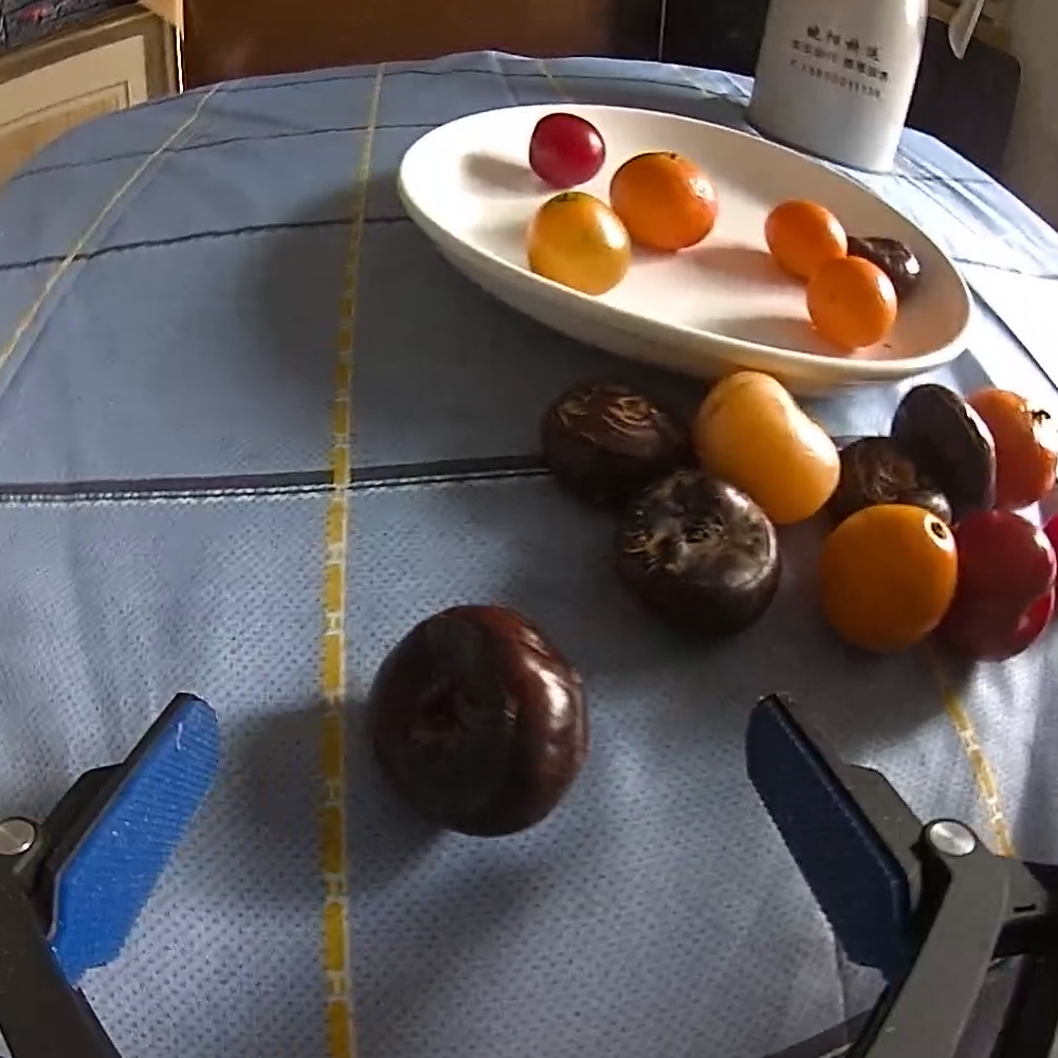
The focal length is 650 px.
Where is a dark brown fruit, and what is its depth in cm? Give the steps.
Pixel: (479, 714)
Endpoints: (399, 642), (557, 801)
Apparent size = sqrt((557 - 399)^2 + (801 - 642)^2) = 224 px
True size: about 3.9 cm
Distance = focal length * true size / apparent size = 650 * 3.9 / 224 = 11.3 cm
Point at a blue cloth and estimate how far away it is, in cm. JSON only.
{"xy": [51, 514], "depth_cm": 16.8}
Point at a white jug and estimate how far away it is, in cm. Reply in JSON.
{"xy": [861, 85], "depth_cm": 36.4}
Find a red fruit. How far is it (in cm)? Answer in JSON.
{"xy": [568, 151], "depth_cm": 27.5}
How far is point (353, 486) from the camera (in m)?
0.179
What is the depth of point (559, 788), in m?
0.104
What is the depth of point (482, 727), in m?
0.102
